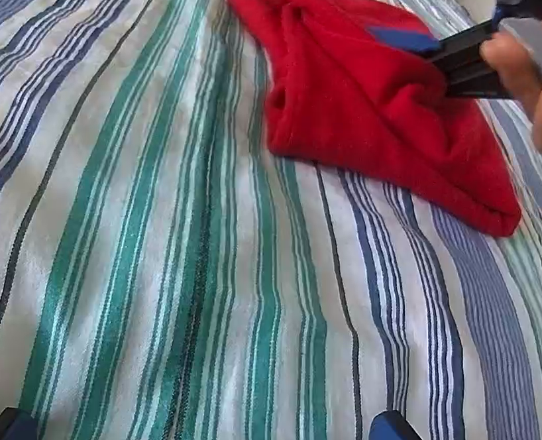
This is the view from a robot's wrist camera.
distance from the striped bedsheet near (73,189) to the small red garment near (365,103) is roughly 164 millimetres
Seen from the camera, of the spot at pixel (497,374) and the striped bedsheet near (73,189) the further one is the spot at pixel (497,374).
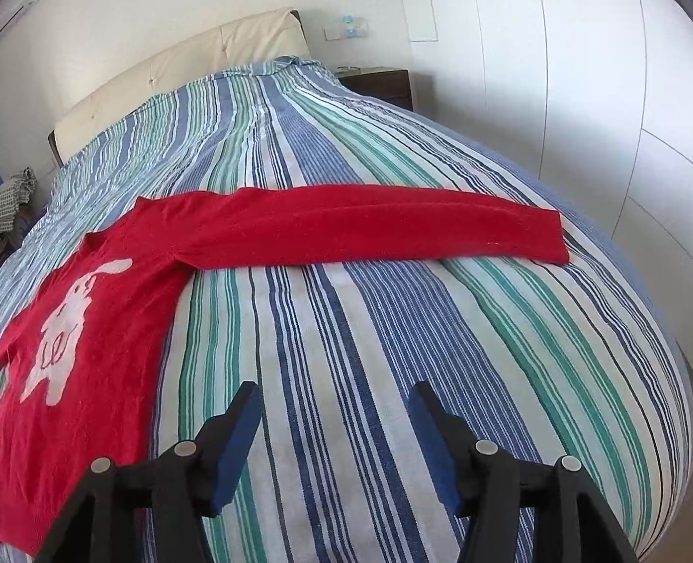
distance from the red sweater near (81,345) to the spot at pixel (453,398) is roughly 317 millimetres
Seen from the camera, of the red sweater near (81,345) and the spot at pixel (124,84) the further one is the spot at pixel (124,84).
